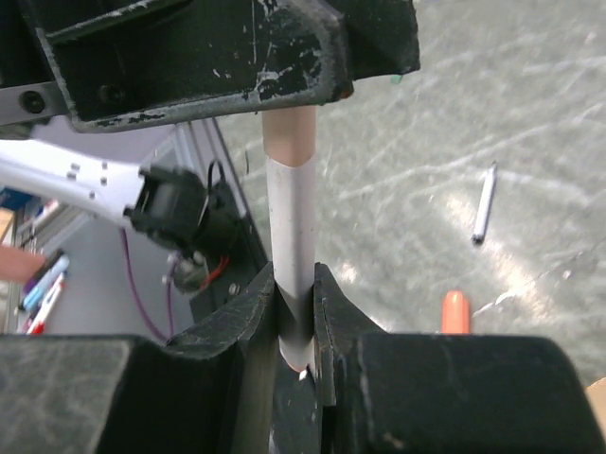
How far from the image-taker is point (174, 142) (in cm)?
68.3

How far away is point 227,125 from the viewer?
2.069 feet

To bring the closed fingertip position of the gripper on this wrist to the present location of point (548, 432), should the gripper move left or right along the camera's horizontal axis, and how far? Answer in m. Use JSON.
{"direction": "right", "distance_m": 0.024}

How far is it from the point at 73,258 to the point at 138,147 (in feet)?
0.813

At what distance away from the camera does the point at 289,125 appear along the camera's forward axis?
87 millimetres

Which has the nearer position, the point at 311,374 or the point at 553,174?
the point at 553,174

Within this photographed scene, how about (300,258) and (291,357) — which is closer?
(300,258)

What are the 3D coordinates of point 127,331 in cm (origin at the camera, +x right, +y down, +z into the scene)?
(-27.4, 16.0, 55.4)

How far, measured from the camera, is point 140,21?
8.7 cm

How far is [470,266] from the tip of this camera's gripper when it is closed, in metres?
0.262

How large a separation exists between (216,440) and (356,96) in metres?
0.504

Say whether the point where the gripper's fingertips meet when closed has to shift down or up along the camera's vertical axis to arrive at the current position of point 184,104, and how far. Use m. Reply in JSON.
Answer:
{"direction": "up", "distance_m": 0.047}

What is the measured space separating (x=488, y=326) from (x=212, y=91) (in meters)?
0.328

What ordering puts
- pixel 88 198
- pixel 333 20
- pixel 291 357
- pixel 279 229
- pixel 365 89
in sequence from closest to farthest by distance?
pixel 333 20 < pixel 279 229 < pixel 291 357 < pixel 88 198 < pixel 365 89

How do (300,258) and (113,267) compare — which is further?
(113,267)

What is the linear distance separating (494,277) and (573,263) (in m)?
0.063

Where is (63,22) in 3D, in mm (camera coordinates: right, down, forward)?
(-61, -50, 91)

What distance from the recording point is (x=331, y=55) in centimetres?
6.3

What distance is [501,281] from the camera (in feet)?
1.111

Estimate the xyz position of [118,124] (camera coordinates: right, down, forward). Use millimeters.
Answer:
(-50, -26, 96)

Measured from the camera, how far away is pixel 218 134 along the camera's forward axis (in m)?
0.629

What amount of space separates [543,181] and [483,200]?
2.23 inches

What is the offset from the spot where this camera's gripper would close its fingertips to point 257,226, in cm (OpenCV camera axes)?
(-6.7, -1.6, 36.2)

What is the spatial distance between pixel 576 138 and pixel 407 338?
41.3cm

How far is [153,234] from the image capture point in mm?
403

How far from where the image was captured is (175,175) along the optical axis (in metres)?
0.414

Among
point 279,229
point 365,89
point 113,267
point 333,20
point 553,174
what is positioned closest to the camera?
point 333,20
